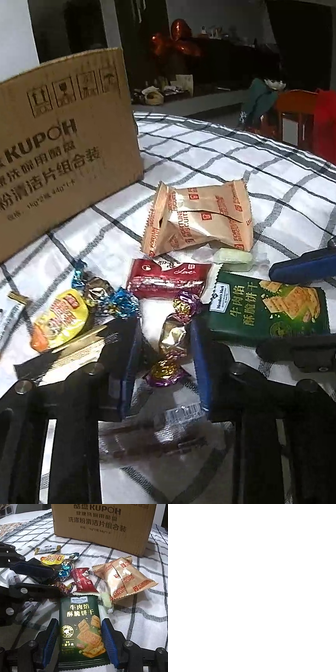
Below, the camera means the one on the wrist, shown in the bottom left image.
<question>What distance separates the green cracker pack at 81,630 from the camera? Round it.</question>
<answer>around 0.12 m</answer>
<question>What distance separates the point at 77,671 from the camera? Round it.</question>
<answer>around 0.09 m</answer>
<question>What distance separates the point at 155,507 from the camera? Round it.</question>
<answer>around 0.14 m</answer>
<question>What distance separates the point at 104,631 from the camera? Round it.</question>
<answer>around 0.11 m</answer>
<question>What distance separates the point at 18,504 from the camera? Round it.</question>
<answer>around 0.77 m</answer>
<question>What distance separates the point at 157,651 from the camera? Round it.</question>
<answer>around 0.06 m</answer>
